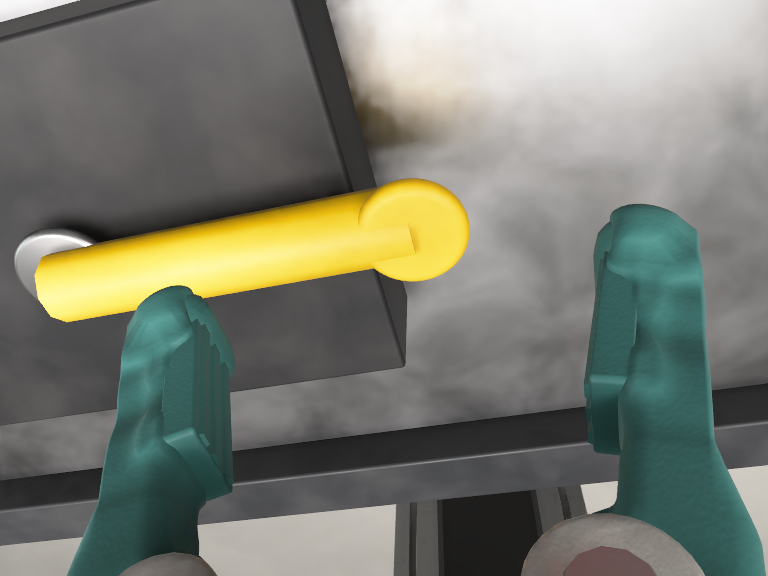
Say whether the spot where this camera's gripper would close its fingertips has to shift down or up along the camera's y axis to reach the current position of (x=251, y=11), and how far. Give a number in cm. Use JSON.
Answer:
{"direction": "up", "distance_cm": 8.2}

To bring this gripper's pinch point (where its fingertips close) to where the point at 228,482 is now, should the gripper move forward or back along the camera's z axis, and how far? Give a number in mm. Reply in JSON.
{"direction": "back", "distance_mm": 22}

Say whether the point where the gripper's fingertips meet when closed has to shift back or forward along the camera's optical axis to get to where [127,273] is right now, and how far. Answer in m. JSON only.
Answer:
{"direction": "forward", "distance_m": 0.084}

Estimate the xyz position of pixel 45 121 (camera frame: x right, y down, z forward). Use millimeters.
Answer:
(-112, -55, 206)

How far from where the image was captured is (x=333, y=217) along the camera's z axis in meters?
0.19

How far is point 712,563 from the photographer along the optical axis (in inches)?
2.42

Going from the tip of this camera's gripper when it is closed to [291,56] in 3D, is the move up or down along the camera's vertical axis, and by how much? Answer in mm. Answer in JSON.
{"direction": "up", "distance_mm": 71}

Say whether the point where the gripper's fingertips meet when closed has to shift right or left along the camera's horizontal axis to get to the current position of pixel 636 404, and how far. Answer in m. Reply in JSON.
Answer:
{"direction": "right", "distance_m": 0.029}

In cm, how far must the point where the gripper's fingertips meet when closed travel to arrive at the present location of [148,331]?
4.8

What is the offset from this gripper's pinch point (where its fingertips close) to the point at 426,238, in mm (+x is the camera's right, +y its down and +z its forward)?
(10, -16, 70)

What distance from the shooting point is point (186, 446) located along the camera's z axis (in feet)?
0.31

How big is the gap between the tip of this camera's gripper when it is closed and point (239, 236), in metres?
0.09

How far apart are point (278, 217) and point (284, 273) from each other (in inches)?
0.71

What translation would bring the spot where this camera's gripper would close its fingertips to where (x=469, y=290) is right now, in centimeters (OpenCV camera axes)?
(3.8, 0.1, 17.8)

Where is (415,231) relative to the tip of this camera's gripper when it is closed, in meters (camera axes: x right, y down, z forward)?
(0.007, -0.018, 0.069)

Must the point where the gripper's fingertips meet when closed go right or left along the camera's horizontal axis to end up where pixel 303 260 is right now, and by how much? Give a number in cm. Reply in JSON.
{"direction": "left", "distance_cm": 2.9}

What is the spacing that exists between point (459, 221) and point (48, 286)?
14.1 cm

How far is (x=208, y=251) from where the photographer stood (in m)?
0.20

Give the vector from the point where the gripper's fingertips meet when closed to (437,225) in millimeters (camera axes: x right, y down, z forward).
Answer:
(13, -20, 67)
